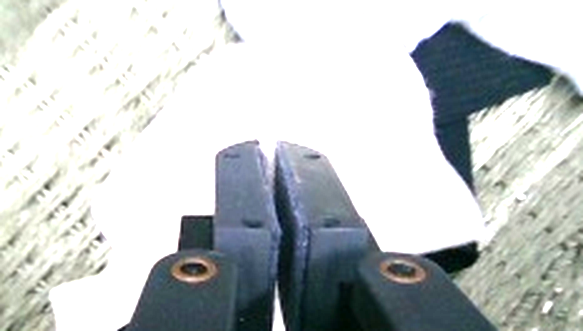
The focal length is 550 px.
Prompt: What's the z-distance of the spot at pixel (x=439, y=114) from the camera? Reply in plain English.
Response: Relative to the camera, the spot at pixel (x=439, y=114) sits at a depth of 20.8 cm.

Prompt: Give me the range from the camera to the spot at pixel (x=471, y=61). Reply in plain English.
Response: The spot at pixel (x=471, y=61) sits 21.3 cm from the camera.

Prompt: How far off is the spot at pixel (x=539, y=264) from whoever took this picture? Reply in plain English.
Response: The range from the camera to the spot at pixel (x=539, y=264) is 22.3 cm.

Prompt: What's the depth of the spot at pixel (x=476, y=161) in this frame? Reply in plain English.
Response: The spot at pixel (x=476, y=161) appears at a camera distance of 22.3 cm.

